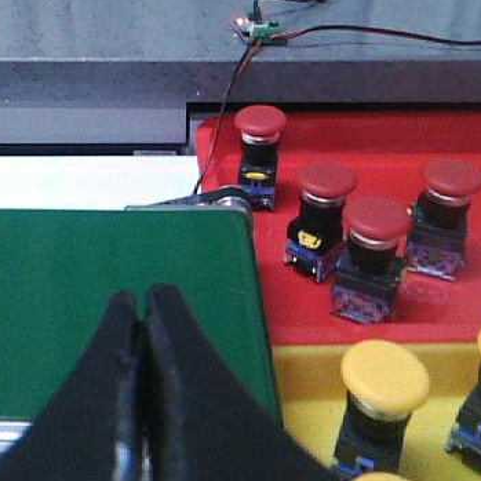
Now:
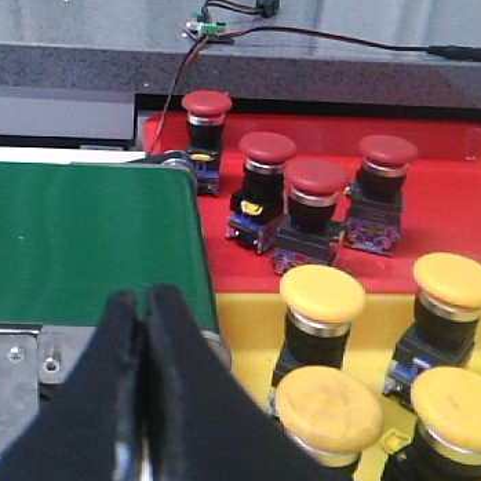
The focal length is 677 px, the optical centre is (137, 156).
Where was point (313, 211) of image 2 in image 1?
[374, 254]
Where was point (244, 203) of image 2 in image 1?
[302, 234]
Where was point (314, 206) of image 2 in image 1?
[375, 249]
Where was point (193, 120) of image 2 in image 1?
[247, 139]
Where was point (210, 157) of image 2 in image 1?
[265, 176]
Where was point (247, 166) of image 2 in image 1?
[304, 197]
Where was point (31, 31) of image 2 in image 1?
[78, 41]
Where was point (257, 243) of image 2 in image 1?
[315, 271]
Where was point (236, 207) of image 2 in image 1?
[293, 236]
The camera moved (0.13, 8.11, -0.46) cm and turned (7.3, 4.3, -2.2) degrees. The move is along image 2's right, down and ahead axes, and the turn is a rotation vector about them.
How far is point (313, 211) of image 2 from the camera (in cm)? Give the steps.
Match in image 1: (374, 254)
Lens distortion: small
Without the rotation = (374, 254) rotated by (-7.3, -4.3, 2.2) degrees = (318, 349)
Disparity in y = 349 - 211 = 138 px
Pixels from centre = 349 - 156 = 193 px
Depth = (focal length × move down - pixels from centre × move ahead) / disparity = (677 × 8.11 - 193 × (-0.46)) / 138 = (5490.47 - (-88.78)) / 138 = 5579.25 / 138 = 40.4 cm
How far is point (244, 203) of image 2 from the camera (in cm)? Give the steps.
Match in image 1: (302, 234)
Lens distortion: small
Without the rotation = (302, 234) rotated by (-7.3, -4.3, 2.2) degrees = (247, 327)
Disparity in y = 327 - 203 = 124 px
Pixels from centre = 327 - 156 = 171 px
Depth = (focal length × move down - pixels from centre × move ahead) / disparity = (677 × 8.11 - 171 × (-0.46)) / 124 = (5490.47 - (-78.66)) / 124 = 5569.13 / 124 = 44.9 cm
